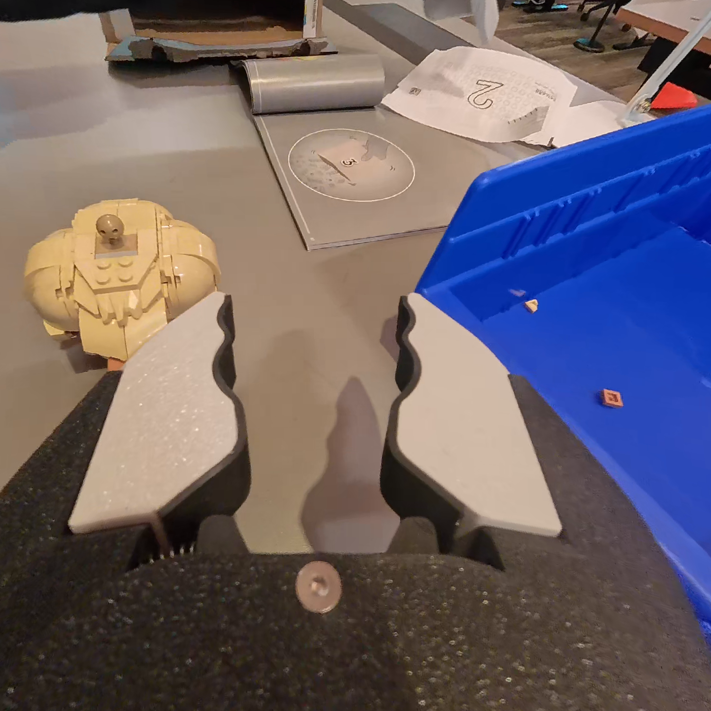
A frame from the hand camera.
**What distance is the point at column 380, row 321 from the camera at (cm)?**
23.1cm

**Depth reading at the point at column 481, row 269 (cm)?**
19.0cm

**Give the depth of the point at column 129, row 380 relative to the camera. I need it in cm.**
8.3cm

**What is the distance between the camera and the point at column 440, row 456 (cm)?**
7.6cm

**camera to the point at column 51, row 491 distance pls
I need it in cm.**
6.1cm

